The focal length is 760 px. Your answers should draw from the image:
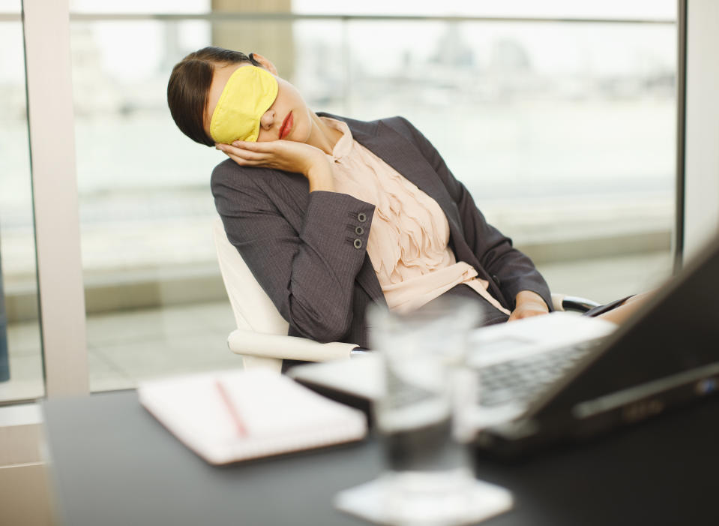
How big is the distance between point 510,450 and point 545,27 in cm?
304

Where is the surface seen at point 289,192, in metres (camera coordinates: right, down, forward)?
(-0.17, -0.17, 1.89)

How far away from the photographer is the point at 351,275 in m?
1.73

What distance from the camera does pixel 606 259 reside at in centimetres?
386

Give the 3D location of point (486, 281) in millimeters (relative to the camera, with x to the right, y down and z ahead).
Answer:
(347, 51, 2084)

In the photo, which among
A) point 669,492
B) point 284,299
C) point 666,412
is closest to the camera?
point 669,492

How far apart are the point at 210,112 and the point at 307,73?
1.06 metres

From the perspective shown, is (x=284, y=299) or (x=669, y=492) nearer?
(x=669, y=492)

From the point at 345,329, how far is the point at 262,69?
2.30 ft

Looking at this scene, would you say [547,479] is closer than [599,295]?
Yes

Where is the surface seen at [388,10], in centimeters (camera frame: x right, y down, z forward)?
(11, -99, 299)

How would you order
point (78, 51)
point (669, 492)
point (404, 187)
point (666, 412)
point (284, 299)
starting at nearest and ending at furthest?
point (669, 492)
point (666, 412)
point (284, 299)
point (404, 187)
point (78, 51)

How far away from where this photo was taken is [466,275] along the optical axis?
2.04m

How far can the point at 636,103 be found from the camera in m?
3.75

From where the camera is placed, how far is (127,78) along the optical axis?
2.65m

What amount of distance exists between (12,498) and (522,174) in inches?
97.3

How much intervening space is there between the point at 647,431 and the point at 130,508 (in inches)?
18.8

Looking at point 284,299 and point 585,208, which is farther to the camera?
point 585,208

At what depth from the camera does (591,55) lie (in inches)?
140

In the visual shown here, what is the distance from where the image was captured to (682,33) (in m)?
3.20

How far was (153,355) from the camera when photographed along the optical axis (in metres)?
2.88

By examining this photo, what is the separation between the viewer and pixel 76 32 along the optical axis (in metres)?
2.52

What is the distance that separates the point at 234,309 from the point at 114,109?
116 centimetres
